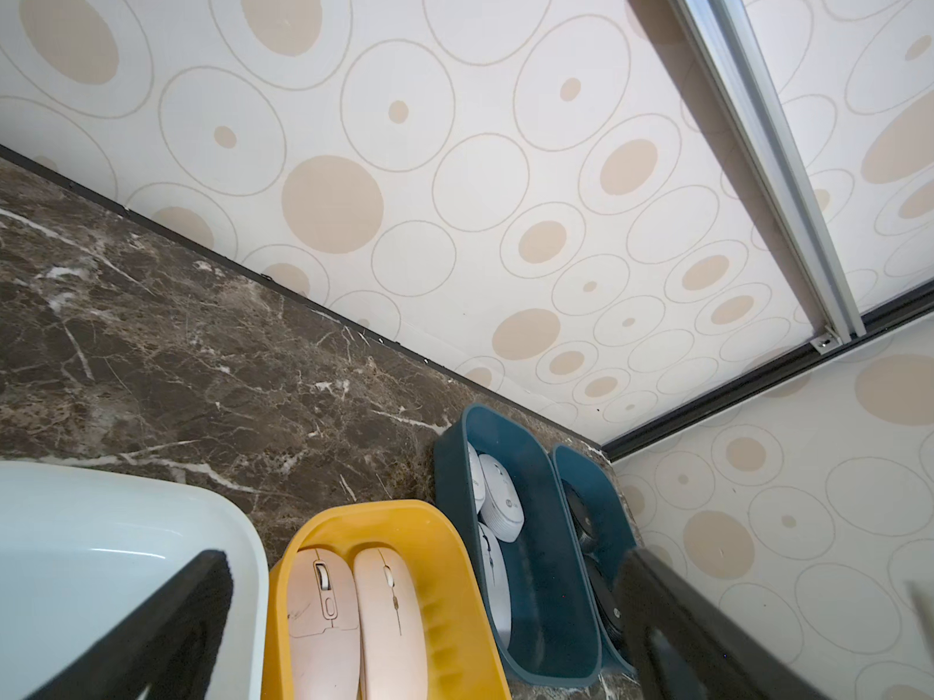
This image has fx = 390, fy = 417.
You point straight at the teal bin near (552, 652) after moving 13.1 cm right and 34.2 cm down.
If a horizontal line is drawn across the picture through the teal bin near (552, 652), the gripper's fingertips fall above it.
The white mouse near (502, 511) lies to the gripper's right.
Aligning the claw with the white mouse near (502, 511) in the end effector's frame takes 9.0 cm right and 26.1 cm down.
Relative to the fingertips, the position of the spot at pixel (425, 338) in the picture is higher.
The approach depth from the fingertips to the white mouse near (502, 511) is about 25.1 cm.
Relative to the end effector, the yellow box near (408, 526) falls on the left.
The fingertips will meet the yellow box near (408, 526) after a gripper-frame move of 1.0 cm left, 18.0 cm down and 16.5 cm forward.
